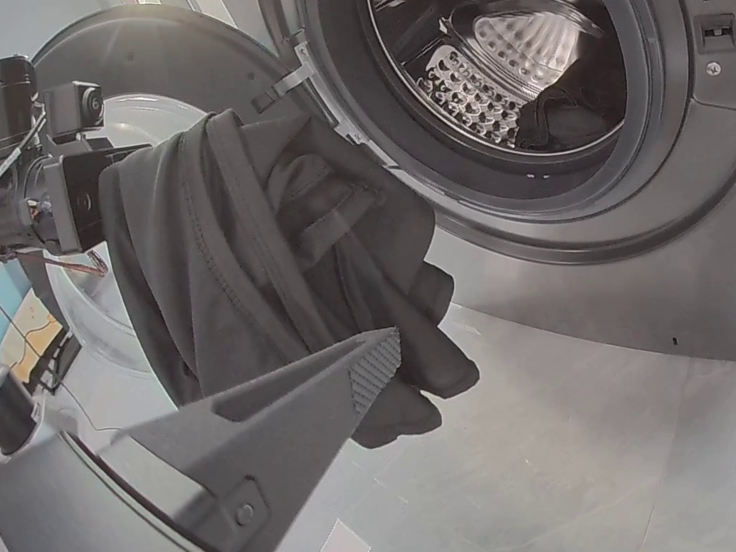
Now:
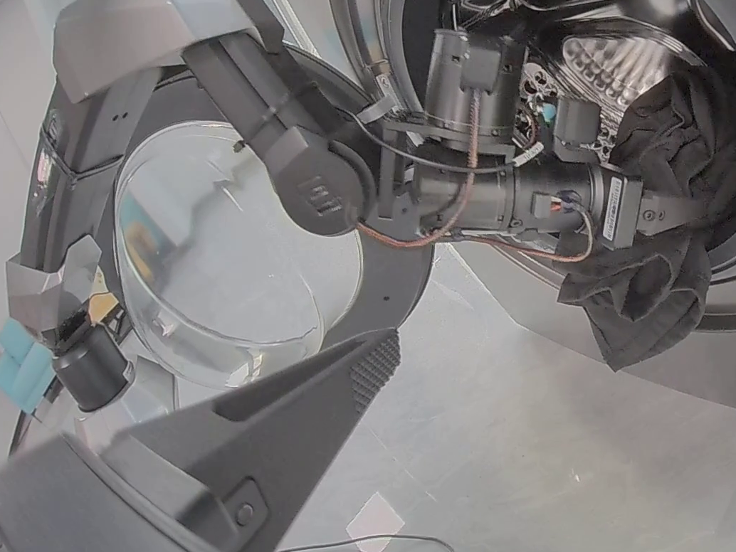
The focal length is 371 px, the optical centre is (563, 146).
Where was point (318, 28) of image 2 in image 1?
[240, 4]
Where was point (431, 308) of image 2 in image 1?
hidden
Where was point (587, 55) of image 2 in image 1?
[498, 34]
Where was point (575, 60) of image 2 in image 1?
[487, 40]
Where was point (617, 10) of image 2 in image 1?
out of view
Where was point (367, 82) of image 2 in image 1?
[286, 53]
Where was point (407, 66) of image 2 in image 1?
[324, 38]
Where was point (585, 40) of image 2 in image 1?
[495, 20]
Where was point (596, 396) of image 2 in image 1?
[530, 360]
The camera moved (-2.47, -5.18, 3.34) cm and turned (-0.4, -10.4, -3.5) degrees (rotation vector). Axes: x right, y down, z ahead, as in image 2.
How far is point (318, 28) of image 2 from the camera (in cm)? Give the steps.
Match in image 1: (240, 4)
Lens distortion: too large to triangulate
Depth ≈ 33.3 cm
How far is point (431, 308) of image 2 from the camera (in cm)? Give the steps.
Match in image 1: hidden, so can't triangulate
Depth ≈ 77.0 cm
